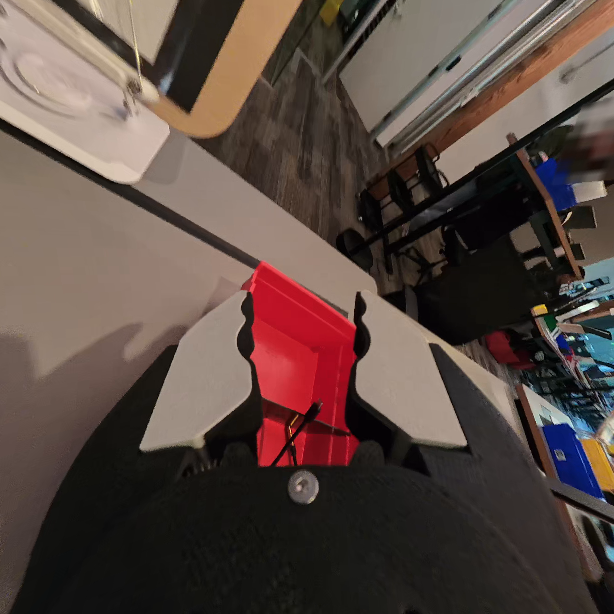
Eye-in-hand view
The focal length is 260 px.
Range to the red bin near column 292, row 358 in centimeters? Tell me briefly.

The camera is 41.7 cm from the red bin near column 292, row 358.

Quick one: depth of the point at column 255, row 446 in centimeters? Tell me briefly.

31.9 cm.

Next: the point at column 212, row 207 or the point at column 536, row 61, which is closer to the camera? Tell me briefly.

the point at column 212, row 207

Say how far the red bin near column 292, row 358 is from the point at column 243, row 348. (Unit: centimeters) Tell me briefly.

approx 32.9 cm

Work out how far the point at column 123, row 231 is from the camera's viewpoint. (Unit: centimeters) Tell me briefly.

Its depth is about 31.2 cm.

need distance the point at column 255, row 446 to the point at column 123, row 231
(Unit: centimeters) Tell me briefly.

The distance is about 30.8 cm.

